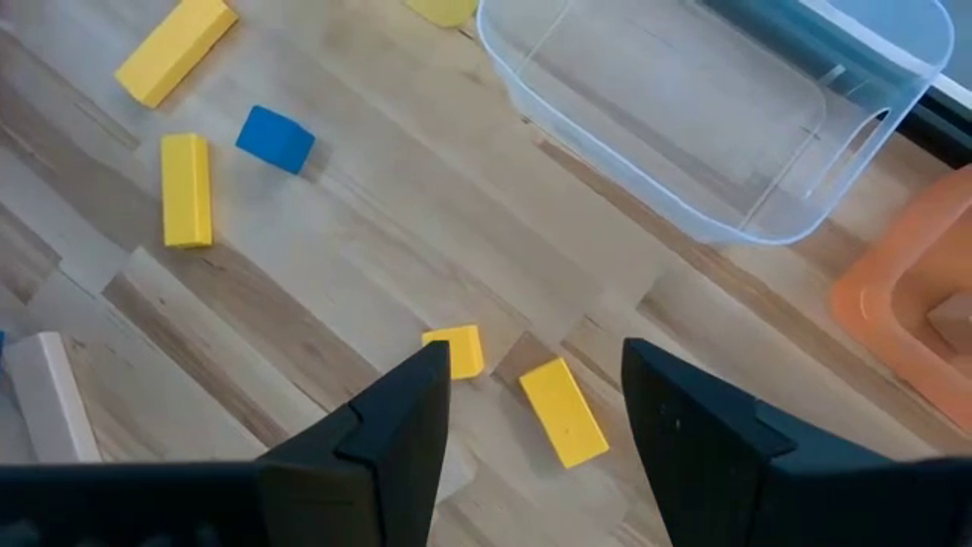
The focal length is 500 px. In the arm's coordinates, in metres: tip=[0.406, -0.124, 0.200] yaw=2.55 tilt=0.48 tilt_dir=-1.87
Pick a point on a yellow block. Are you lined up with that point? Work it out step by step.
Yellow block: at (549, 382)
Spot straight below the gripper: (561, 336)
Offset right in the image ≈ -0.007 m
Offset up in the image ≈ -0.027 m
Image right, in the arm's axes = (cos(yaw), sin(yaw)) = (cos(2.55), sin(2.55)) = (-0.830, 0.558)
Image up, in the arm's axes = (-sin(yaw), cos(yaw)) = (-0.558, -0.830)
Move = offset right * image right + offset up * image up = -0.007 * (-0.830, 0.558) + (-0.027) * (-0.558, -0.830) = (0.021, 0.019) m
Goal = tip + move = (0.406, -0.124) + (0.021, 0.019) = (0.427, -0.105) m
Length of the move = sqrt(0.021^2 + 0.019^2) = 0.028 m
Lined up (within 0.02 m)? 0.028 >= 0.02, so no
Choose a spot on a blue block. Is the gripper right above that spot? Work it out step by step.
Blue block: at (275, 139)
Spot straight below the gripper: (561, 336)
Offset right in the image ≈ -0.177 m
Offset up in the image ≈ 0.124 m
Image right, in the arm's axes = (cos(yaw), sin(yaw)) = (cos(2.55), sin(2.55)) = (-0.830, 0.558)
Image up, in the arm's axes = (-sin(yaw), cos(yaw)) = (-0.558, -0.830)
Move = offset right * image right + offset up * image up = -0.177 * (-0.830, 0.558) + 0.124 * (-0.558, -0.830) = (0.078, -0.202) m
Goal = tip + move = (0.406, -0.124) + (0.078, -0.202) = (0.484, -0.326) m
Length of the move = sqrt(0.078^2 + (-0.202)^2) = 0.217 m
Lined up (within 0.02 m)? 0.217 >= 0.02, so no
